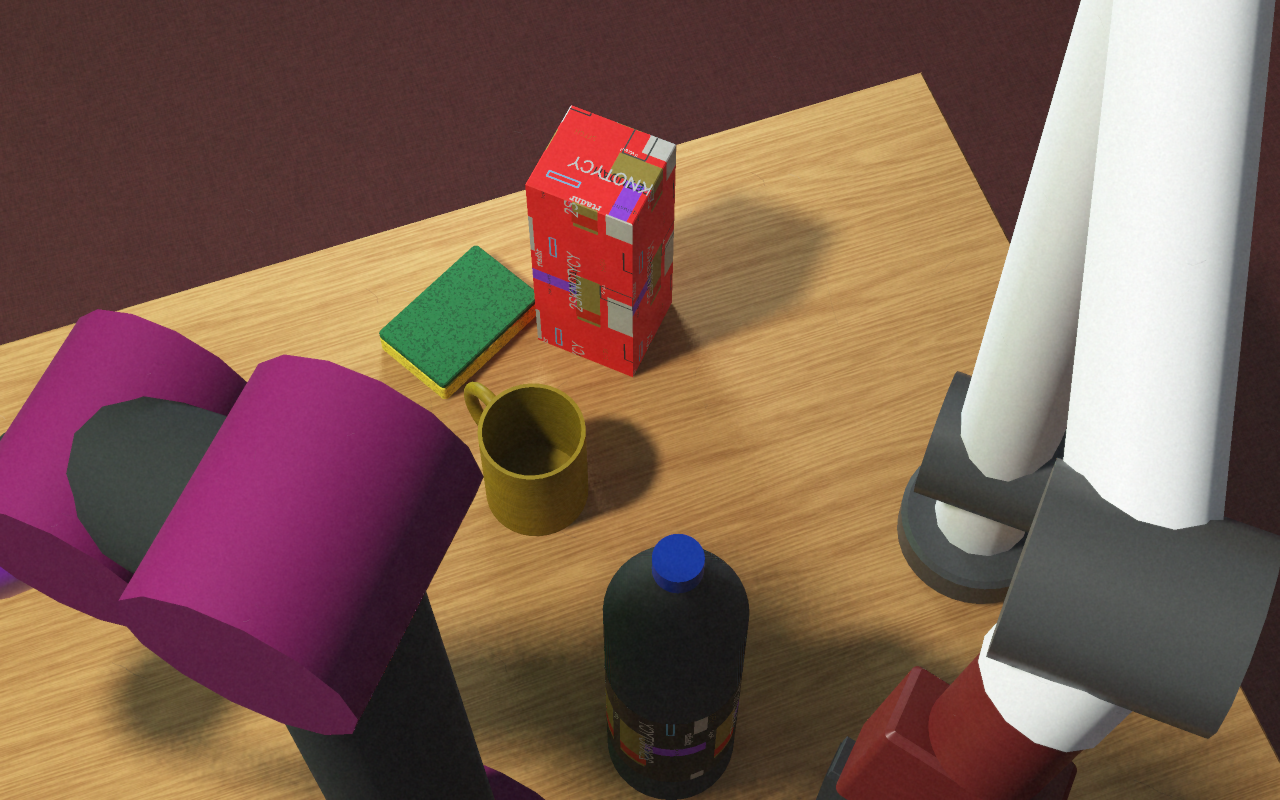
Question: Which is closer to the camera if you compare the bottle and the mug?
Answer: bottle

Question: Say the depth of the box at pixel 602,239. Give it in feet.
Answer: 4.8

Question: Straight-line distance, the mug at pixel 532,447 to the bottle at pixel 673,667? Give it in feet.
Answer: 1.2

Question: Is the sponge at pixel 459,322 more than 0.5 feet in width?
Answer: Nope.

